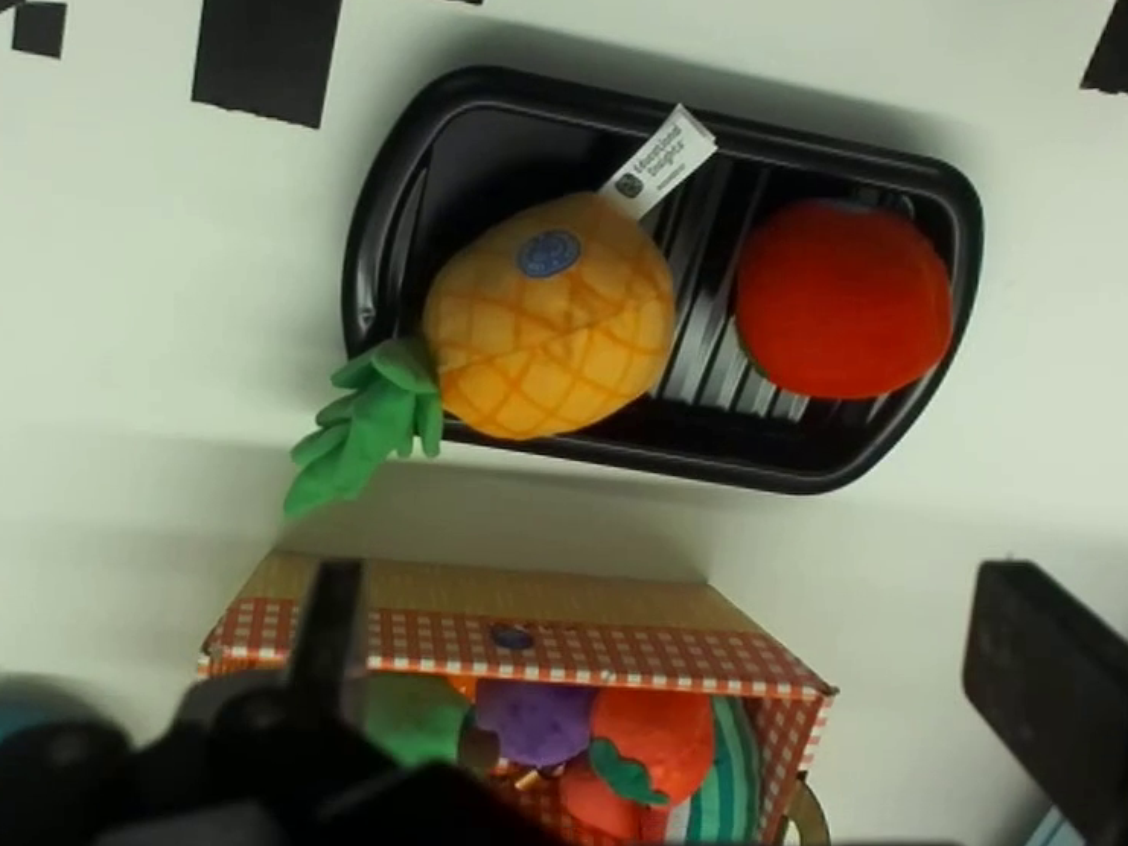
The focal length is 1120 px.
Looking at the gripper camera image, is the red round plush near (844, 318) narrower than 3 centimetres? Yes or no?
No
To get the black tray near (506, 140) onto the box near (545, 627), is the required image direction down or up?
Down
Across the image, toward the box near (545, 627), which way does the red round plush need to go? Left or right?
Left
To put the black tray near (506, 140) where the red round plush is, should it go right or left in the photo?
Right
If the red round plush were slid to the box near (545, 627), which way would it move in the image, down or up?
Down
